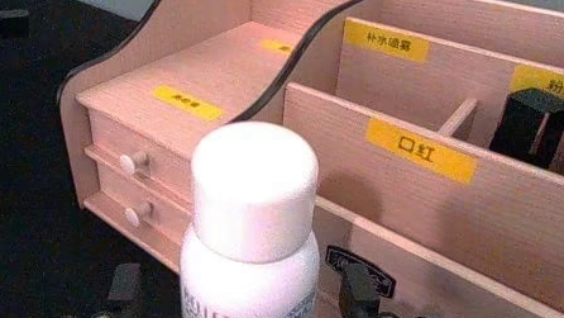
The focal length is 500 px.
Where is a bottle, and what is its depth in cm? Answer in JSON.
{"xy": [251, 256], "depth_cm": 13.6}
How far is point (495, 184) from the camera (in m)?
0.211
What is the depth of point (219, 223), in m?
0.134
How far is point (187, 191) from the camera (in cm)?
26.9
